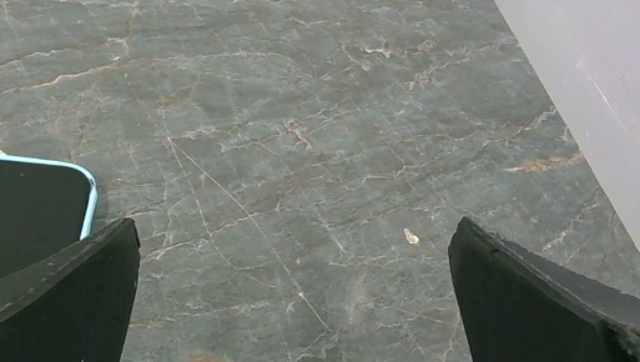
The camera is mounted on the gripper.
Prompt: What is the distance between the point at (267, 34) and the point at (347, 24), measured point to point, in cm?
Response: 6.5cm.

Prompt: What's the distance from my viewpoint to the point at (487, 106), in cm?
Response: 37.2cm.

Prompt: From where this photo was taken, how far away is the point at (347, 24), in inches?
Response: 15.2in.

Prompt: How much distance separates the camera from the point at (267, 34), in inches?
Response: 13.9in.

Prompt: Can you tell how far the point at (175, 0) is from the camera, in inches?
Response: 13.7in.

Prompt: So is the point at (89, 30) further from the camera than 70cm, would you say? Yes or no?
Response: No.

